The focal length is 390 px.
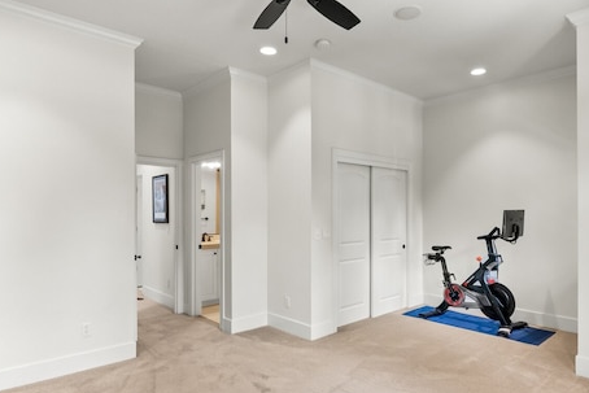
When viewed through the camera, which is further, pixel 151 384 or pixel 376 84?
pixel 376 84

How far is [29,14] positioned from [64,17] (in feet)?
0.77

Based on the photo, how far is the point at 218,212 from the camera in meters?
6.36

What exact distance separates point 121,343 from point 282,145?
2539mm

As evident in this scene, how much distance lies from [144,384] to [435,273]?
3917 millimetres

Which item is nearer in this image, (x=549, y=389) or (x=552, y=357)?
(x=549, y=389)

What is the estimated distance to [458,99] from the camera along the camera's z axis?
17.3 feet

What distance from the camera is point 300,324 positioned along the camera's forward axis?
4.23m

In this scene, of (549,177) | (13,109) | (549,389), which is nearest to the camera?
(549,389)

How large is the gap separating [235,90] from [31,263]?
2.57m

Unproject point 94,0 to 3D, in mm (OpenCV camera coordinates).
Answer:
(-1519, -1503, 3244)

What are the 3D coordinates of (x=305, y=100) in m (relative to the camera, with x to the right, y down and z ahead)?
(0.14, -1.04, 4.30)

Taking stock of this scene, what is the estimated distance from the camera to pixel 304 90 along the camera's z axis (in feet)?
14.2

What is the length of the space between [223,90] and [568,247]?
4361 millimetres

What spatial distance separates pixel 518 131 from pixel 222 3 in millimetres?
3714

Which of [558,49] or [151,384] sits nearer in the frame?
[151,384]

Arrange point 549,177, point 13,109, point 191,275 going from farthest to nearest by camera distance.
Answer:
point 191,275 > point 549,177 > point 13,109

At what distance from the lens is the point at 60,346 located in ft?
11.3

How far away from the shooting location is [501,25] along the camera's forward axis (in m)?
3.33

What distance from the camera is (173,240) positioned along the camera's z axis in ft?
18.0

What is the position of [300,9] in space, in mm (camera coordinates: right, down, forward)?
(63, -1501, 3220)

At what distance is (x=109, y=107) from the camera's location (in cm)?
377

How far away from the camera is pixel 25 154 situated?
133 inches
